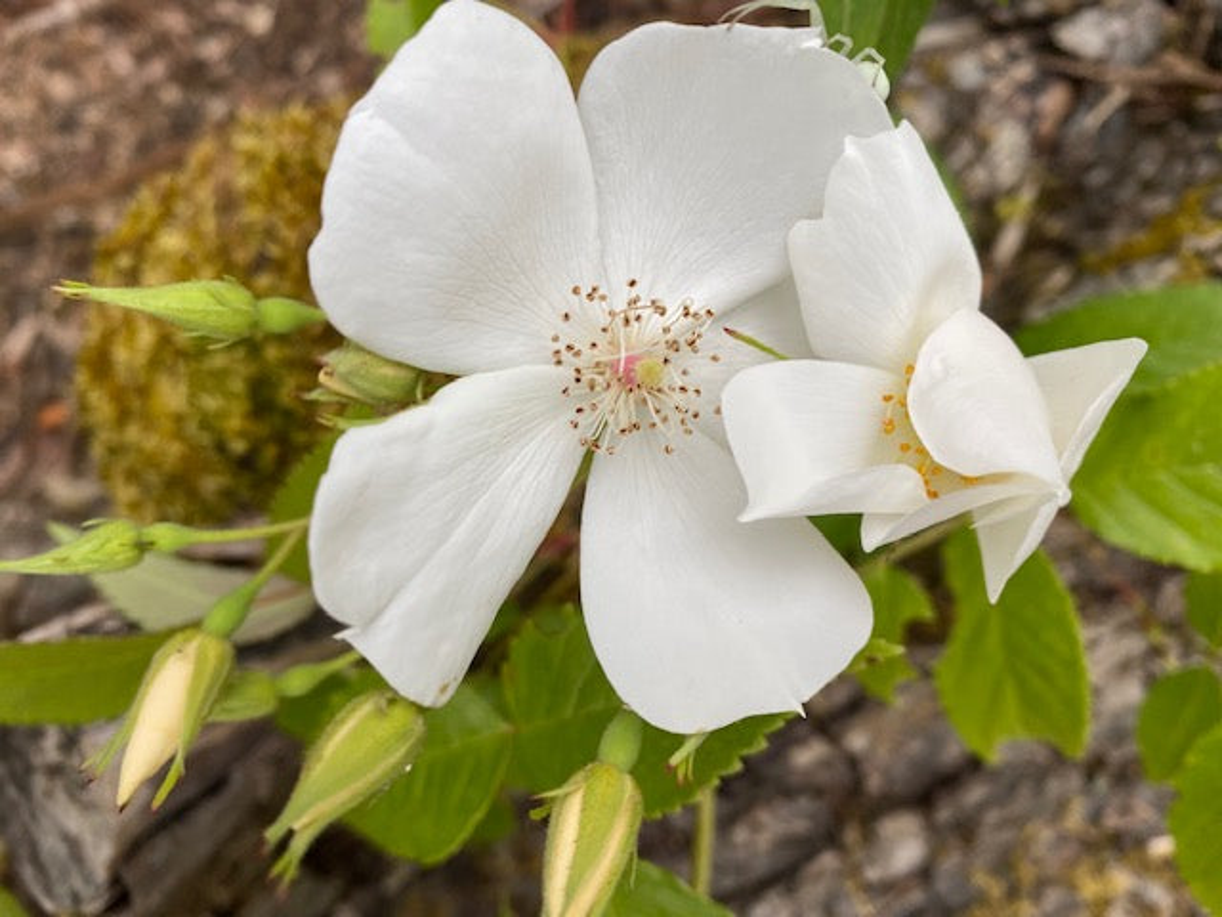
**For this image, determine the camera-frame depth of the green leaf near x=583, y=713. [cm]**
25.1 centimetres.

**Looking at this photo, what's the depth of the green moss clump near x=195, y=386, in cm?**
32.3 centimetres.

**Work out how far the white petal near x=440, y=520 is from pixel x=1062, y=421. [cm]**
7.3 centimetres.

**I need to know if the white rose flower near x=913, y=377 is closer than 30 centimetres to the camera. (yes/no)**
Yes.

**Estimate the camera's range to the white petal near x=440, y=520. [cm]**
22.0 centimetres.

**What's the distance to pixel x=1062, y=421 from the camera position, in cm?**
21.6 centimetres.

